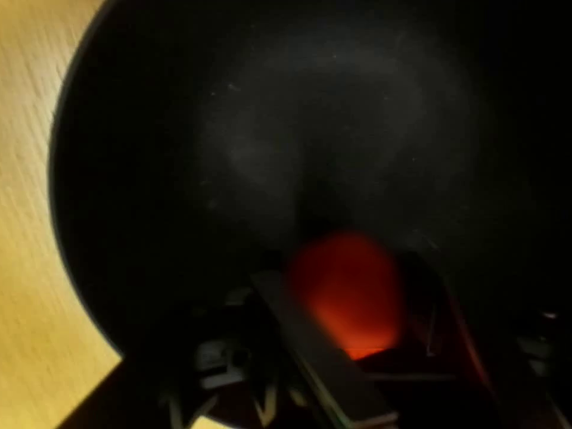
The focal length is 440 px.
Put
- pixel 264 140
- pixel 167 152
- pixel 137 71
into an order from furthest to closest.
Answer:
pixel 264 140, pixel 167 152, pixel 137 71

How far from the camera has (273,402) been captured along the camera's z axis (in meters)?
0.104

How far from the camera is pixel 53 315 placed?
0.211 metres

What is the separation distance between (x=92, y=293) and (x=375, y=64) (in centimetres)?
12.1

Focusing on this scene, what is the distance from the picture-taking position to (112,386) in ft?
0.280

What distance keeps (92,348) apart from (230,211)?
0.114m

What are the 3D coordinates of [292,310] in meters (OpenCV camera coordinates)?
(0.002, 0.026, 0.119)

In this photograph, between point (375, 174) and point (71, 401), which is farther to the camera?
point (71, 401)

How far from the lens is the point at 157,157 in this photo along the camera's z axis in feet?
0.471

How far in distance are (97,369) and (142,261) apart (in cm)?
11.7

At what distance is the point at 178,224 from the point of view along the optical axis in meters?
0.163

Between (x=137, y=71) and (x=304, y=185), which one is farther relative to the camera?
(x=304, y=185)

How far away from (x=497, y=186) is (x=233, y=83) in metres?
0.104

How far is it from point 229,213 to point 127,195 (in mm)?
50

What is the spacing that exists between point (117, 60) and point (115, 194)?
4.4 centimetres

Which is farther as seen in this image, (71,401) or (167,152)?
(71,401)

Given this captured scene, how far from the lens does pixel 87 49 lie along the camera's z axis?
0.090m

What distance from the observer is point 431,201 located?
178 mm

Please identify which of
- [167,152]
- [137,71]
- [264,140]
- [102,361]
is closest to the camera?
[137,71]

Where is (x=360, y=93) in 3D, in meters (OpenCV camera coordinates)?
(0.027, -0.044, 0.160)

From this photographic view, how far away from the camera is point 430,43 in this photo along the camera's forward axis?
149 mm

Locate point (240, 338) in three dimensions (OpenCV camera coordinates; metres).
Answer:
(-0.012, 0.033, 0.115)

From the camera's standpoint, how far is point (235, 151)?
6.67 inches
